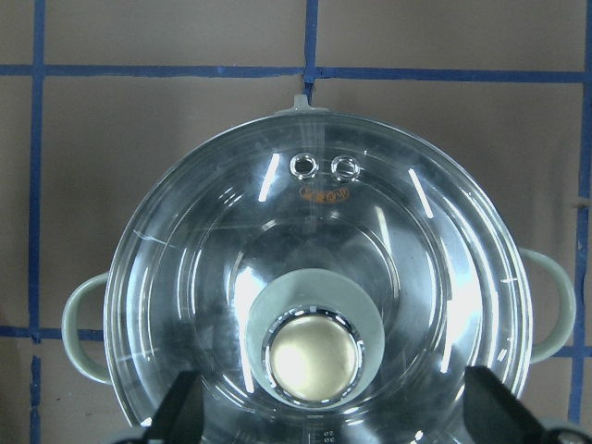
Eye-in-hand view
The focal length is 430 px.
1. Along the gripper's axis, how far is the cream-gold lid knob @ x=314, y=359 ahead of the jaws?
About 0.023 m, forward only.
